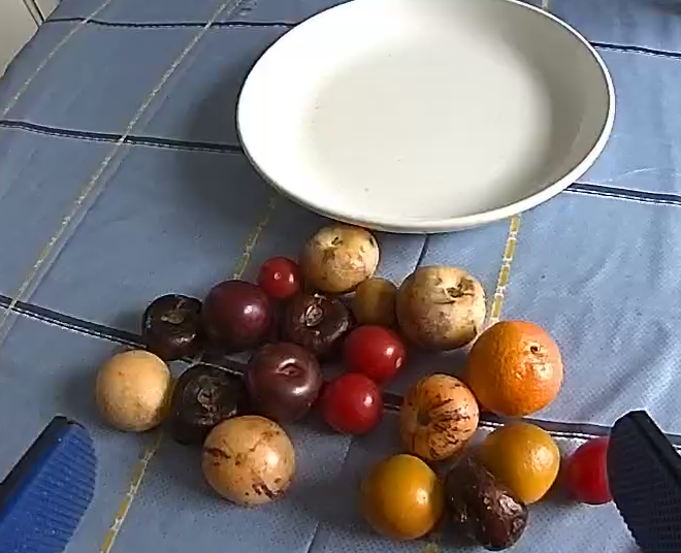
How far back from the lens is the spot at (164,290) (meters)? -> 0.391 meters from the camera.
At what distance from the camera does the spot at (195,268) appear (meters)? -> About 0.397 meters.
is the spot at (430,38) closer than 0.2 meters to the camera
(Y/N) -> N.
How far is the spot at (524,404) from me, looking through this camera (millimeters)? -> Around 284 millimeters.
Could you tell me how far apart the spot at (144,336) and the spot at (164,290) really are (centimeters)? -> 4.5 centimeters or so.
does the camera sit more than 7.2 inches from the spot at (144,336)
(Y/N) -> Y.
